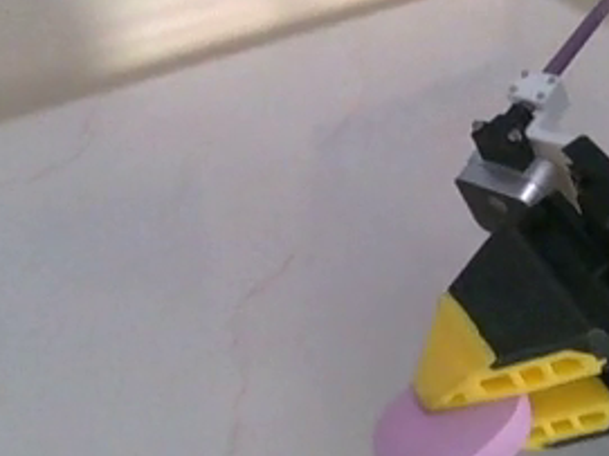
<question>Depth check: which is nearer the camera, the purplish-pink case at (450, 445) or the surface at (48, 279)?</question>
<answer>The purplish-pink case at (450, 445).</answer>
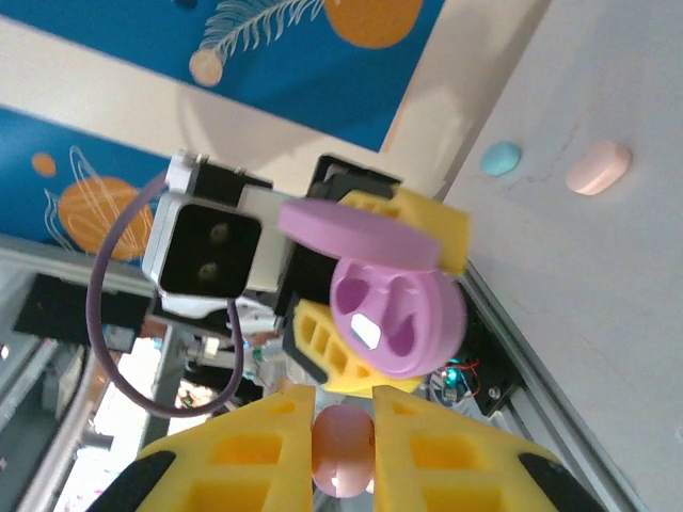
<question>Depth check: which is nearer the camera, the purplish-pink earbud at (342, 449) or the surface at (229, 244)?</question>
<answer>The purplish-pink earbud at (342, 449).</answer>
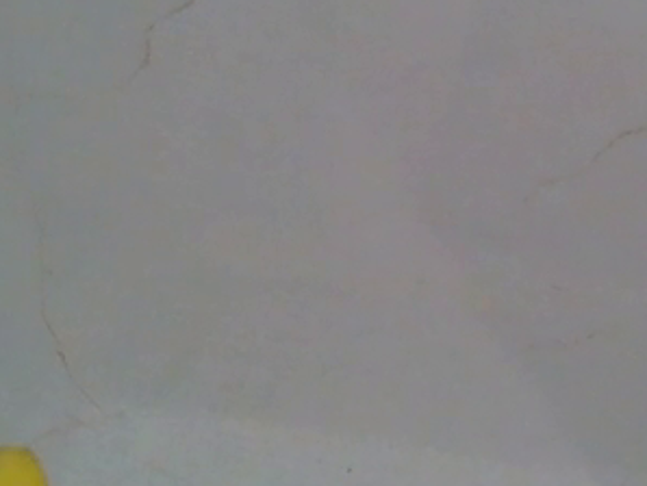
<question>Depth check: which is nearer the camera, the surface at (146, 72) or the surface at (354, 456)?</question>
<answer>The surface at (354, 456).</answer>
